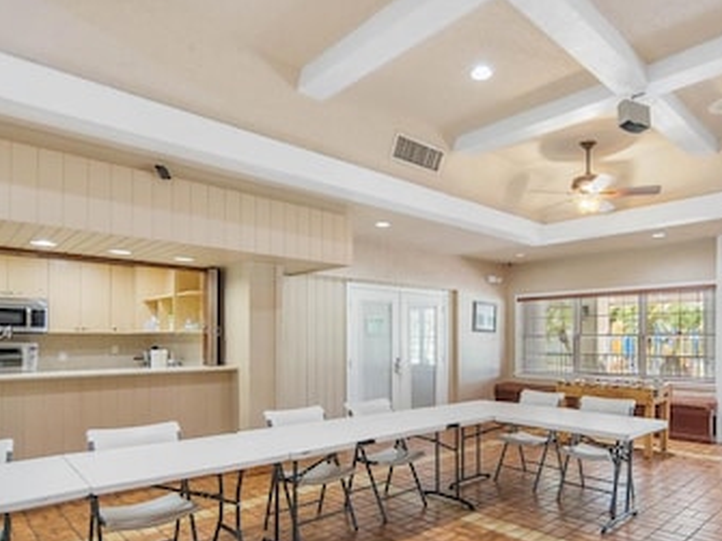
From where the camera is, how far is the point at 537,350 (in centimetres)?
857

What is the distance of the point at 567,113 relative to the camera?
403 cm

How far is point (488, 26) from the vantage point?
3.37m

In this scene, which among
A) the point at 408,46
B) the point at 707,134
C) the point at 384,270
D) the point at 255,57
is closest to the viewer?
the point at 408,46

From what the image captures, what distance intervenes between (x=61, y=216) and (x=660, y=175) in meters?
5.40

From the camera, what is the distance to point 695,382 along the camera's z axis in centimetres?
652

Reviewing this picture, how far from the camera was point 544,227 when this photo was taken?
7.07 m

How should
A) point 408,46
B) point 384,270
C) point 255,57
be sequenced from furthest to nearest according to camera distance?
point 384,270 > point 255,57 > point 408,46

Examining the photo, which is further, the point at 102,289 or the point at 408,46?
the point at 102,289

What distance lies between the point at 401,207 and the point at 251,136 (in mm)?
1679

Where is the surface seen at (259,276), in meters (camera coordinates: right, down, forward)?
(-0.95, 0.10, 5.41)

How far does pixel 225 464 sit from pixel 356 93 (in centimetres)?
294

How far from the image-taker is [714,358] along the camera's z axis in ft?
20.9

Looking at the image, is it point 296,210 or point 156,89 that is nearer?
point 156,89

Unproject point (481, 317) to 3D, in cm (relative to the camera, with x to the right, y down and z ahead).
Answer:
(204, 81, 843)

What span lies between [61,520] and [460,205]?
181 inches

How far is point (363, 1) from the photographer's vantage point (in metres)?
3.24

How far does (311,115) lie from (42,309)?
153 inches

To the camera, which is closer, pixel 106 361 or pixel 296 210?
pixel 296 210

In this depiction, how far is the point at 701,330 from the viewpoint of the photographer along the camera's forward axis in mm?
6568

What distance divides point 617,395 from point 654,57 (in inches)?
154

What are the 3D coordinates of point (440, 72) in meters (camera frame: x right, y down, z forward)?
(0.61, -1.40, 3.94)

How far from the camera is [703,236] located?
626cm
